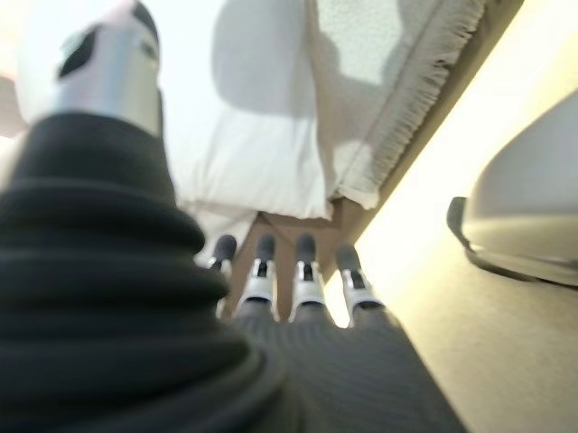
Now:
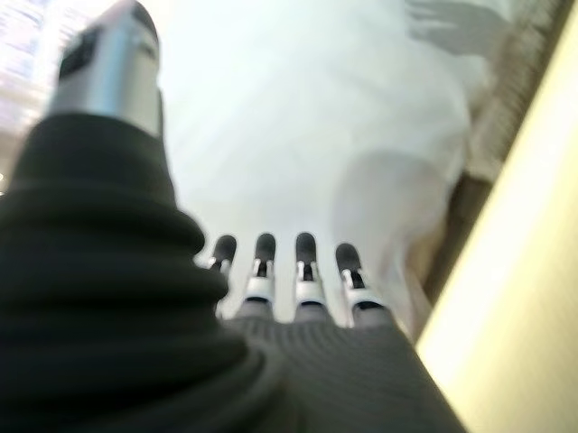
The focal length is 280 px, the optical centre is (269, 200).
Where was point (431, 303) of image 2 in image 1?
hidden
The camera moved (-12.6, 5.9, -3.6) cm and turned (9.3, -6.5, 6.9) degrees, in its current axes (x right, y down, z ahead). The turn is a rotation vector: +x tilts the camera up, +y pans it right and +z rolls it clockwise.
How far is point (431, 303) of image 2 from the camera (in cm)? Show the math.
In image 1: hidden, so can't triangulate
Depth ≈ 46.0 cm
